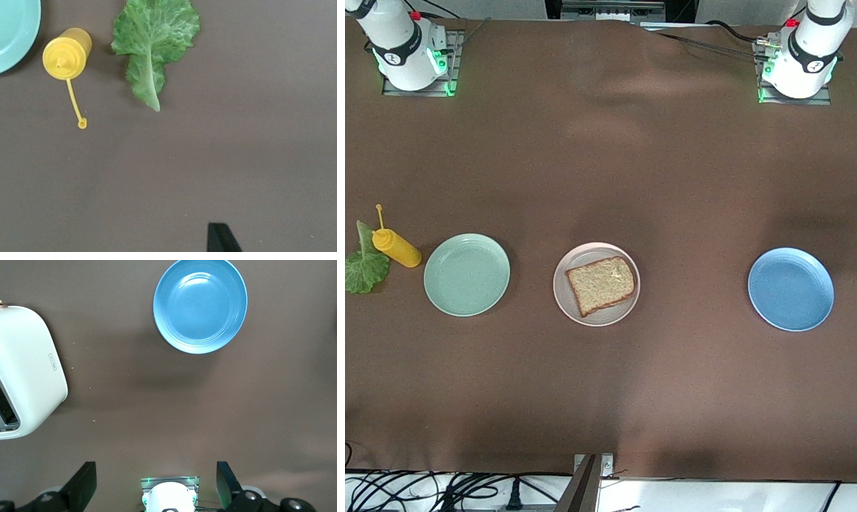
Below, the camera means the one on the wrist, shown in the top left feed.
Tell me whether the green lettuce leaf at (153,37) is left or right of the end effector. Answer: Right
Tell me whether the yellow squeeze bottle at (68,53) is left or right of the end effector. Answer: Left
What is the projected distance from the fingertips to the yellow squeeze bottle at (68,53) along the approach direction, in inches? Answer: 10.1in
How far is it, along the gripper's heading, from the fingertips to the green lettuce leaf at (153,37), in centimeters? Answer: 38.4cm
